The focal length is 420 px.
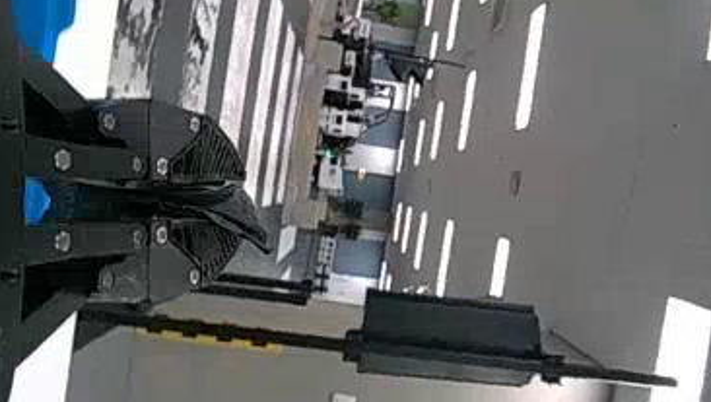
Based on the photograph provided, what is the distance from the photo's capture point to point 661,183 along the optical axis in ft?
7.205

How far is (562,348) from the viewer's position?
278.4 centimetres

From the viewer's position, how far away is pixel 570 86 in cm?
335.3

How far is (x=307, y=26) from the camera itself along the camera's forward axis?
20.494 feet

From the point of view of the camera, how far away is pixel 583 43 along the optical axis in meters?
3.234

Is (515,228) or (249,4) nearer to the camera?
(249,4)

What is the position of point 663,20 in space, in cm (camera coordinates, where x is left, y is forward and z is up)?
(-180.7, 234.5, 106.3)

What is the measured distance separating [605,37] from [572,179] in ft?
3.457

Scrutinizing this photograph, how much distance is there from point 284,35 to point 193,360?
3.849 m

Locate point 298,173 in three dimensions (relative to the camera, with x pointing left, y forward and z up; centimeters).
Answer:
(94.4, 709.7, 45.6)

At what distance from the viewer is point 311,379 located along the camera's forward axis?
7.461 feet

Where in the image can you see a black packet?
(220, 202)

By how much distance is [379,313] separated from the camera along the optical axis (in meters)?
1.658

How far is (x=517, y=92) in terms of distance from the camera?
177.22 inches

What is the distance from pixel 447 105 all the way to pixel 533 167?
14.194ft

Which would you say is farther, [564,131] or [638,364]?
[564,131]

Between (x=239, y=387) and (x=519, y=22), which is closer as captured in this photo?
(x=239, y=387)

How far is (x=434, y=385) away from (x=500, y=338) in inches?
32.53
